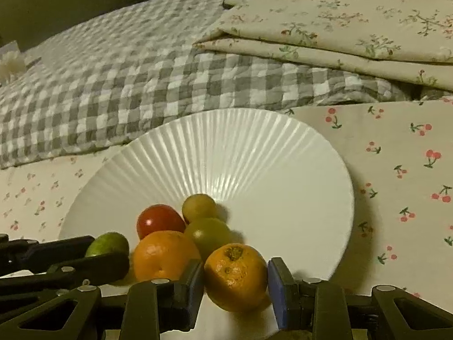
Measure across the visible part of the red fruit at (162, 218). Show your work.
Actual size ≈ 3.2 cm
Edge pixels: (136, 223), (180, 216)
Apparent size = √((180 - 136)² + (223 - 216)²) = 45 px
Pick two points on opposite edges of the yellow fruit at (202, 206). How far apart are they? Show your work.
Actual size ≈ 2.5 cm
Edge pixels: (181, 210), (215, 204)
Apparent size = √((215 - 181)² + (210 - 204)²) = 35 px
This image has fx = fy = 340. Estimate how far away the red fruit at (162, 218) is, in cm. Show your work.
Depth = focal length · actual size / apparent size = 340 · 3.2 / 45 = 24.2 cm
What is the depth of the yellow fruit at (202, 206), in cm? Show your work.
Depth = focal length · actual size / apparent size = 340 · 2.5 / 35 = 24.3 cm
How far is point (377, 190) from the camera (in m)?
0.232
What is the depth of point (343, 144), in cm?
26.5
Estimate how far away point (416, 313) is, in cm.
7.5
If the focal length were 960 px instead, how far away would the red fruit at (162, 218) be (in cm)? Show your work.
Depth = focal length · actual size / apparent size = 960 · 3.2 / 45 = 68.3 cm
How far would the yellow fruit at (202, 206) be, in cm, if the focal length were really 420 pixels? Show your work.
Depth = focal length · actual size / apparent size = 420 · 2.5 / 35 = 30.0 cm
